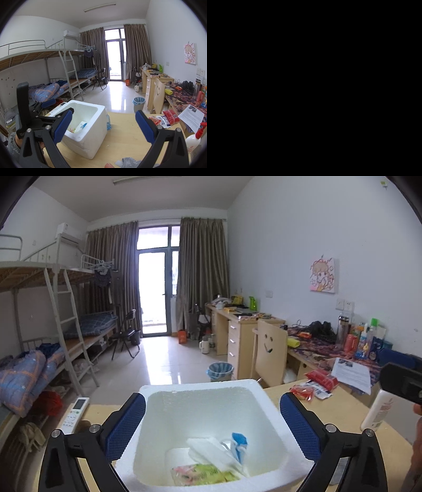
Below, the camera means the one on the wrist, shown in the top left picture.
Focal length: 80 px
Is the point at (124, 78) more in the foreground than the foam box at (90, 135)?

No.

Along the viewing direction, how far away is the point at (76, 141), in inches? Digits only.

6.0

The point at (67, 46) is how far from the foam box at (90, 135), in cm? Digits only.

367.6

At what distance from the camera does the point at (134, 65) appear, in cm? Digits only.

312.4

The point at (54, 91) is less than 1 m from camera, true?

No.

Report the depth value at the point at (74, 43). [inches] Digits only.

128.1

